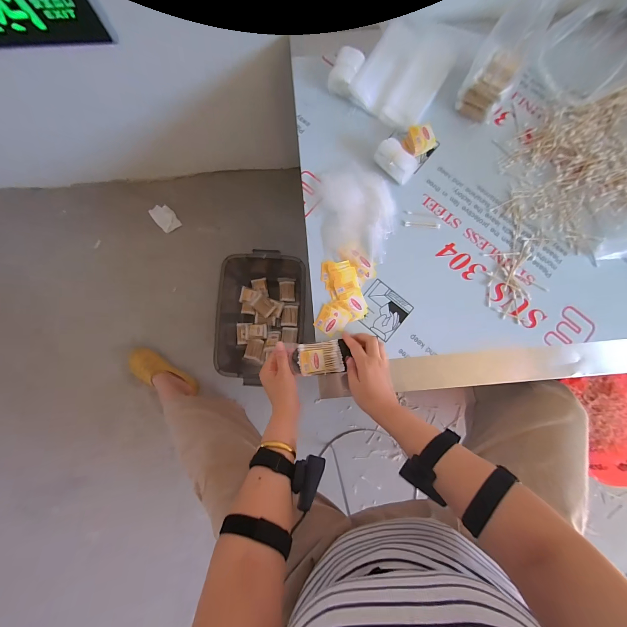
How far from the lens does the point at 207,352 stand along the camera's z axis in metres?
0.986

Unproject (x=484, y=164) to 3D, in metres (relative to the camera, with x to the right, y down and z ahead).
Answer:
(0.357, -0.311, 0.579)

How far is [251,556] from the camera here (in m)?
0.303

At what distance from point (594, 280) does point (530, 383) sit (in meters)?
0.247

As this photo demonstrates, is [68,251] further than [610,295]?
Yes

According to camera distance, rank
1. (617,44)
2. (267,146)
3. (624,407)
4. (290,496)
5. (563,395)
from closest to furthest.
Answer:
(290,496)
(563,395)
(617,44)
(624,407)
(267,146)

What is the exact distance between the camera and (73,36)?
60.7 centimetres

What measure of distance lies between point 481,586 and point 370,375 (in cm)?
25.6

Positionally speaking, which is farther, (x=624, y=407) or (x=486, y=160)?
(x=624, y=407)

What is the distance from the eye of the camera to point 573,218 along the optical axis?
1.858 feet

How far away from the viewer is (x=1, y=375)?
1427 mm

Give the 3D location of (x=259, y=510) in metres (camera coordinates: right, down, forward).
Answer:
(-0.068, 0.249, 0.350)

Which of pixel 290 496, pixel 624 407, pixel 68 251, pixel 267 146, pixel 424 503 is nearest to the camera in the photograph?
pixel 290 496

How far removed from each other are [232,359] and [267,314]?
0.194 meters

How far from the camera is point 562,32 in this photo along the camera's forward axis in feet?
1.804

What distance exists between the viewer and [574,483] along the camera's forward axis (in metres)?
0.448

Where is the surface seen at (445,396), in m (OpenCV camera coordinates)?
(0.462, 0.291, 0.969)

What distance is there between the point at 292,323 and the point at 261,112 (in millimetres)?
732

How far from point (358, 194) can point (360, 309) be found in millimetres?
234

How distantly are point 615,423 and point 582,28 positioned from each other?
963 millimetres

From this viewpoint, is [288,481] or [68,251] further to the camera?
[68,251]

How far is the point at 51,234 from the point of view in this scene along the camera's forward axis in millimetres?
1165

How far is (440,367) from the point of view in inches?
20.93
